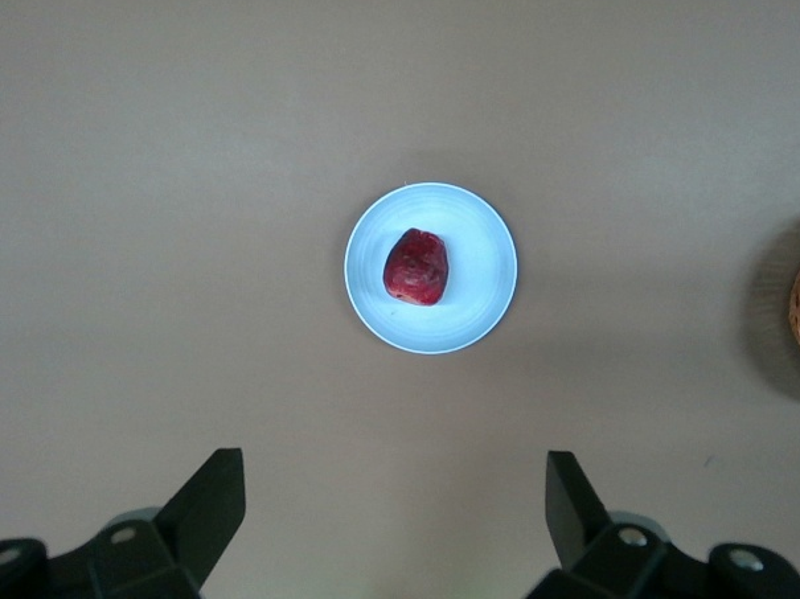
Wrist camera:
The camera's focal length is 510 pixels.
(1) How far am I from the dark red apple, measured at the fingertips? Answer in a sentence.
Solution: That's about 373 millimeters.
